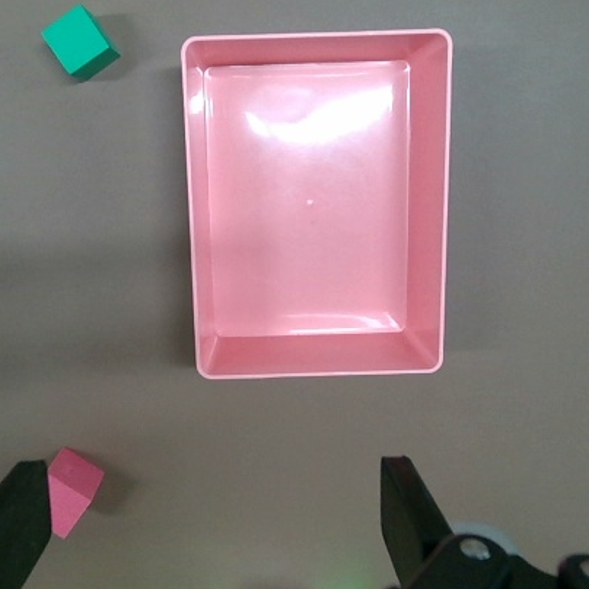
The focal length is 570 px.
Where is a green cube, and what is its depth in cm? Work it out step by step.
Pixel: (76, 38)
Edges: (58, 59), (101, 29)
Size in pixels = sqrt((101 - 58)**2 + (59 - 29)**2) = 52 px
True size ~ 5.2 cm
Distance from the camera = focal length * true size / size in pixels = 570 * 5.2 / 52 = 57.0 cm
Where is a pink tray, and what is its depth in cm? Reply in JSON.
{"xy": [318, 133], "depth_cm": 61.0}
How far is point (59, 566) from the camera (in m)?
0.71
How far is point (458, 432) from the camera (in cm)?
67.2
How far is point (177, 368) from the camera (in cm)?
66.1
